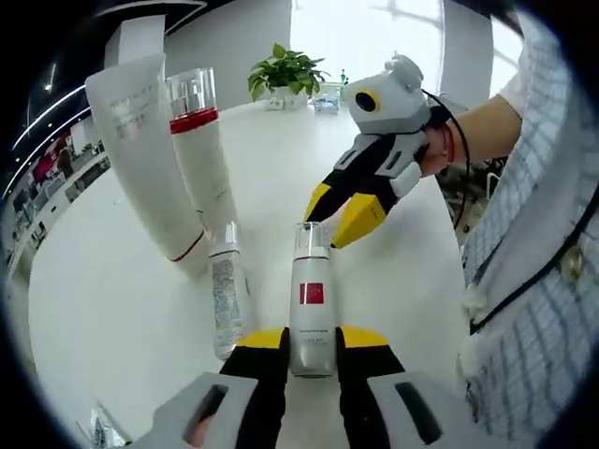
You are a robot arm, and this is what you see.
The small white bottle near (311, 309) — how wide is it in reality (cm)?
about 2.9 cm
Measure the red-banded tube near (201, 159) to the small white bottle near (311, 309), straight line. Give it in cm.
about 15.0 cm
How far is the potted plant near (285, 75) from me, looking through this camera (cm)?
about 68.8 cm
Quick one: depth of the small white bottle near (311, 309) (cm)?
about 11.5 cm
